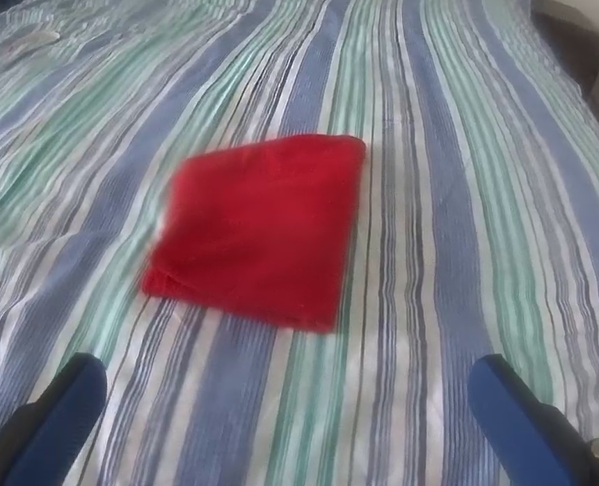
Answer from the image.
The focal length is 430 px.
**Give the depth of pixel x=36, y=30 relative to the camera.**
Approximately 915 mm.

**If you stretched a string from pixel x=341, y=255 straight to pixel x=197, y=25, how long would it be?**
I get 742 mm.

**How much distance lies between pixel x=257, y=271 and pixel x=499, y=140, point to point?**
It comes to 420 mm.

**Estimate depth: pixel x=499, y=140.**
Estimated at 568 mm.

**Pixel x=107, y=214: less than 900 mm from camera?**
Yes

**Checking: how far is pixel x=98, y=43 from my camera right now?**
I'd estimate 810 mm.

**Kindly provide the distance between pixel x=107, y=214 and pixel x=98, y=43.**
My estimate is 591 mm.

